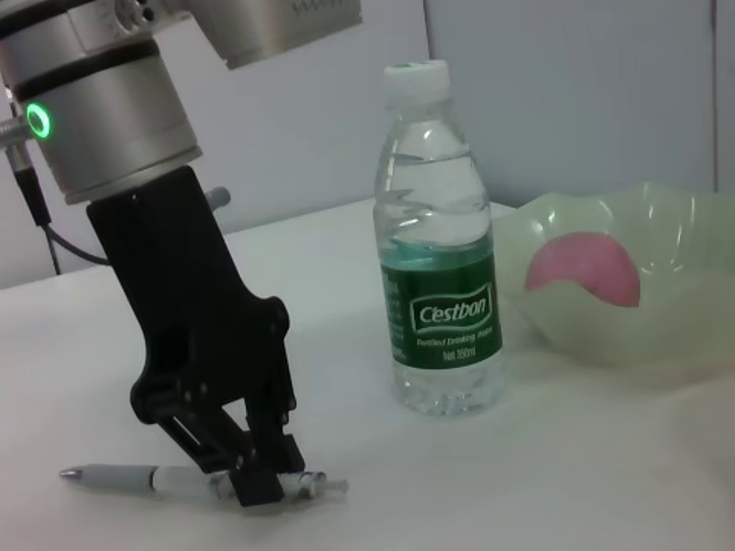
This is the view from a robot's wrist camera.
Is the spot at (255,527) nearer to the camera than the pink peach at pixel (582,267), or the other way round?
spot at (255,527)

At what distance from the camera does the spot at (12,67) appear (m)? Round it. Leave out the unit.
0.34

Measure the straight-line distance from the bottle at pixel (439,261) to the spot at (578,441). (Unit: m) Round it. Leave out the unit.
0.11

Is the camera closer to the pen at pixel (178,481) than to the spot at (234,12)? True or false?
False.

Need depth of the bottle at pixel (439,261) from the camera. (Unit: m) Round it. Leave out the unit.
0.45

